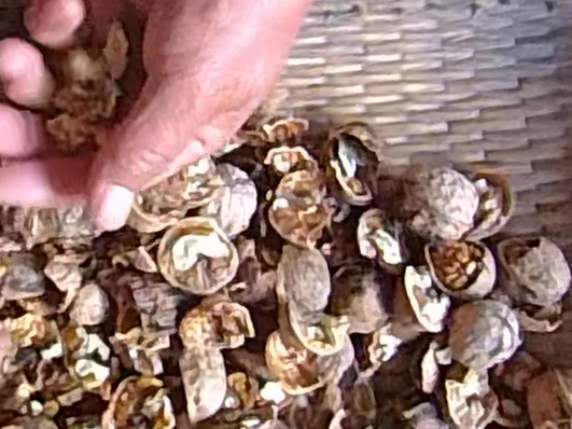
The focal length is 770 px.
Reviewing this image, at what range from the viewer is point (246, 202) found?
12.76 inches

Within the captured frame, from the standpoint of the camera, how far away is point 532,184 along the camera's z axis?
366 millimetres

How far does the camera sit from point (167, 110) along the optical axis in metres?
0.24

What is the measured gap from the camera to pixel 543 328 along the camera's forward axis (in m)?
0.34

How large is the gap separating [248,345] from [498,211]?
4.95 inches

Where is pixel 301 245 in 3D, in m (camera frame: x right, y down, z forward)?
(0.006, 0.012, 0.322)

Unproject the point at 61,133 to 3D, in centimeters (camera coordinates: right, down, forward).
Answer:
(-7.6, -2.8, 26.2)

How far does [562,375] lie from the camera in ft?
1.14

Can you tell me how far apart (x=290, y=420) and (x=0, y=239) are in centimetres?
15.2

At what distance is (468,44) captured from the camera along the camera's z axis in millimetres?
357

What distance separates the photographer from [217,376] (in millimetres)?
323

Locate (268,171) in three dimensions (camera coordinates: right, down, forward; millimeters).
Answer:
(-7, -19, 332)

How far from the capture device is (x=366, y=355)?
0.35 m

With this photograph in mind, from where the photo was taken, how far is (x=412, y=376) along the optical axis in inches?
14.04
